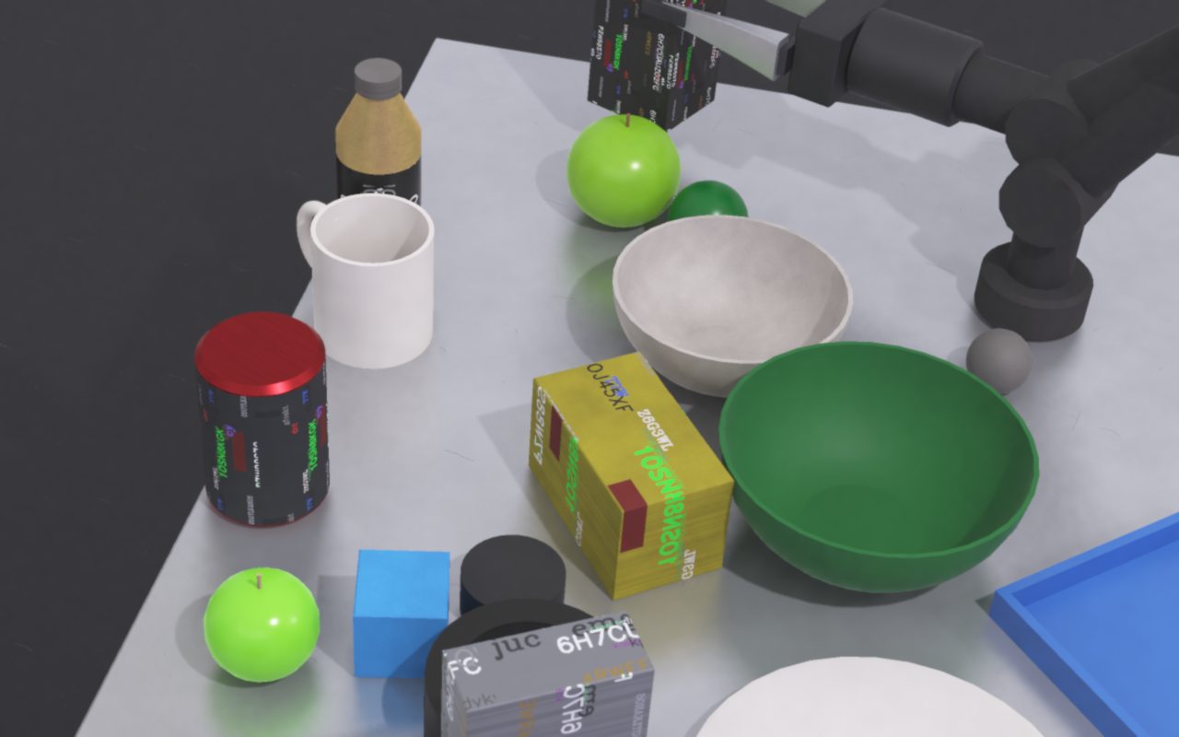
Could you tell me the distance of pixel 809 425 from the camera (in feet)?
4.10

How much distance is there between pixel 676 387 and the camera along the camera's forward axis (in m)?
1.31

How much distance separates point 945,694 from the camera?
3.611 feet

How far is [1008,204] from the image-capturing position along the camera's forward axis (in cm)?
132.1

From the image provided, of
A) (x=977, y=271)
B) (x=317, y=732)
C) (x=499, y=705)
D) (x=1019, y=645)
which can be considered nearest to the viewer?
(x=499, y=705)

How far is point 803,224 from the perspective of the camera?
145.8cm

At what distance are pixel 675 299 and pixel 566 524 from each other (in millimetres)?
219

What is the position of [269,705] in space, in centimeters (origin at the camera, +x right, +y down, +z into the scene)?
(-17.3, 18.2, 108.7)

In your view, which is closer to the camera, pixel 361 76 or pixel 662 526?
pixel 662 526

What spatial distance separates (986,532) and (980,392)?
0.09 m

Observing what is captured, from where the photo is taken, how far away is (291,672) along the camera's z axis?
1.09 m

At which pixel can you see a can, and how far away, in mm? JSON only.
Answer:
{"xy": [263, 418], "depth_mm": 1130}

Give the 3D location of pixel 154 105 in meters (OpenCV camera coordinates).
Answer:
(-0.609, -0.368, 2.812)

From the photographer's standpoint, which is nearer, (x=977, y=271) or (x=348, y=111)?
(x=348, y=111)

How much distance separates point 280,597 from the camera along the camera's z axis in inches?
42.22

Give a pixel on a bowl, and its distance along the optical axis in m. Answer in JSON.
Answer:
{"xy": [726, 298], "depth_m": 1.365}

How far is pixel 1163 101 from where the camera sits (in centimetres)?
122.7

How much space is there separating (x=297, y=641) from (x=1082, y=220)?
0.58 m

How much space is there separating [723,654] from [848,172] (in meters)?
0.50
